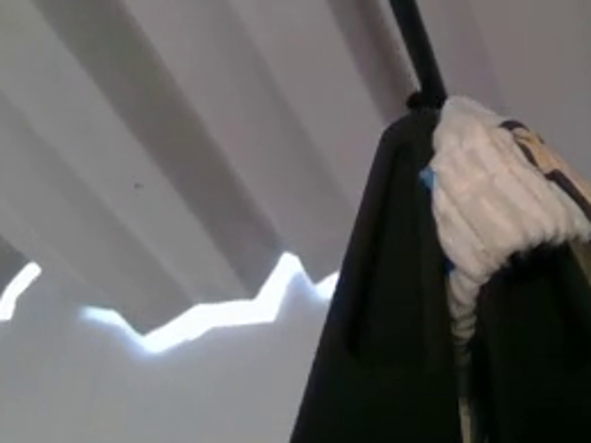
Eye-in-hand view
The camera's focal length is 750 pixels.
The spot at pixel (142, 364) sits 1522 mm from the camera.
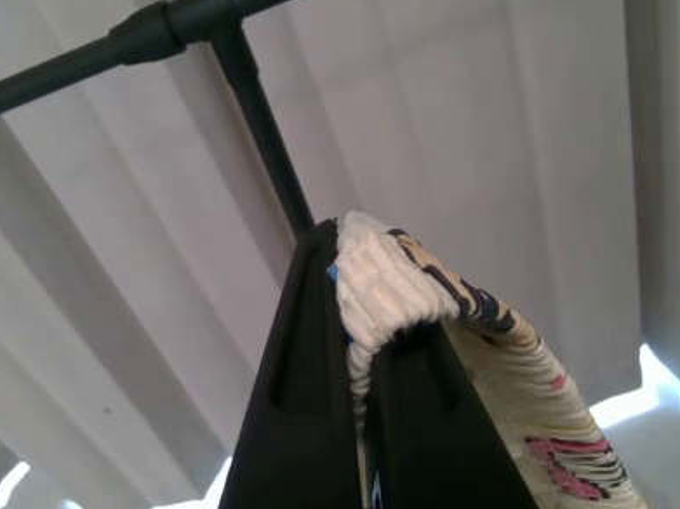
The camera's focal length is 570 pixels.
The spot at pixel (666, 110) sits 861 mm from the camera.
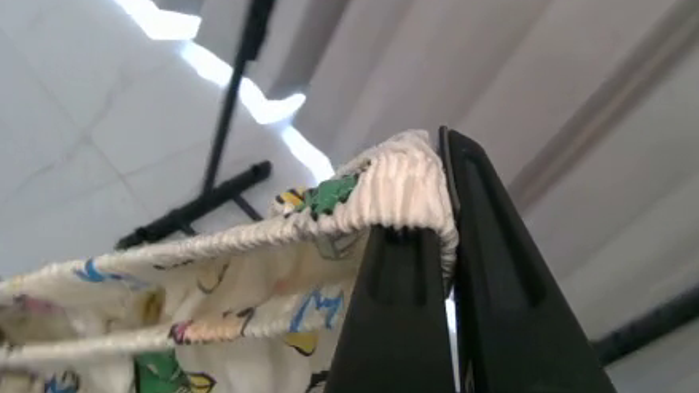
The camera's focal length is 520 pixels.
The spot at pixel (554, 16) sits 832 mm from the camera.
